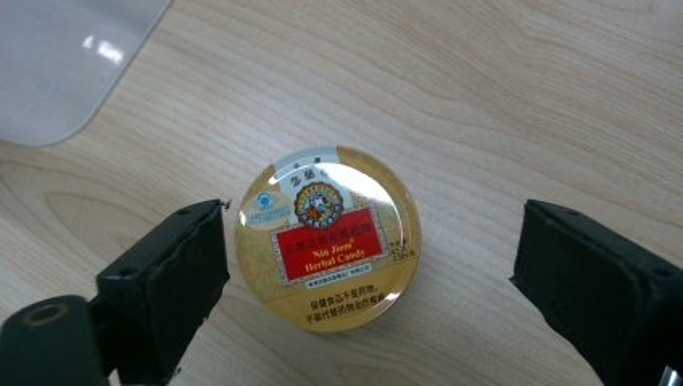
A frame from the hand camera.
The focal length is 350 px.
less depth (the spot at column 39, row 242 vs the spot at column 358, row 235) ... The spot at column 358, row 235
d(the spot at column 337, row 34, the round candy tin at pixel column 327, row 240) ... 102 mm
camera-nearest of the spot at column 295, row 98 and the round candy tin at pixel column 327, row 240 ... The round candy tin at pixel column 327, row 240
